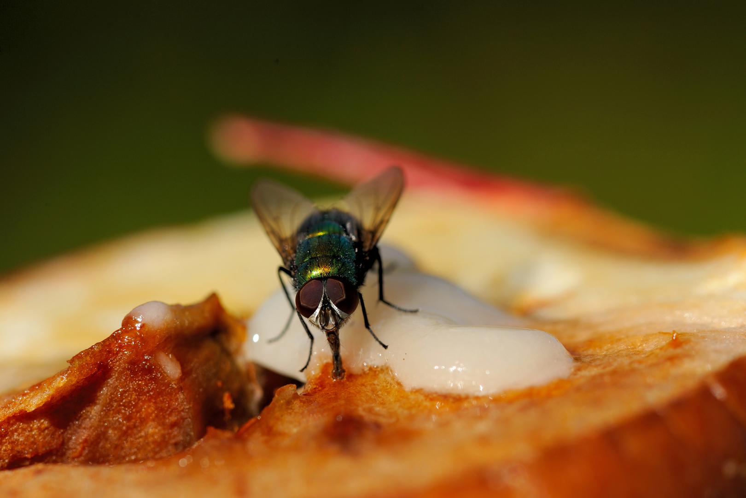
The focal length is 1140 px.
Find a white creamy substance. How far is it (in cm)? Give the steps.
Position in the image: (416, 339)
Opposite edges: (250, 323), (565, 350)
Apparent size = √((565 - 250)² + (350 - 323)²) = 316 px
True size ≈ 1.3 cm
Depth = focal length × true size / apparent size = 1140 × 1.3 / 316 = 4.7 cm
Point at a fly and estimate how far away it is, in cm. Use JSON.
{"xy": [329, 252], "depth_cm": 5.4}
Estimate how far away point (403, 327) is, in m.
0.049
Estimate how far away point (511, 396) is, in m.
0.044
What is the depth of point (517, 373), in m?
0.045
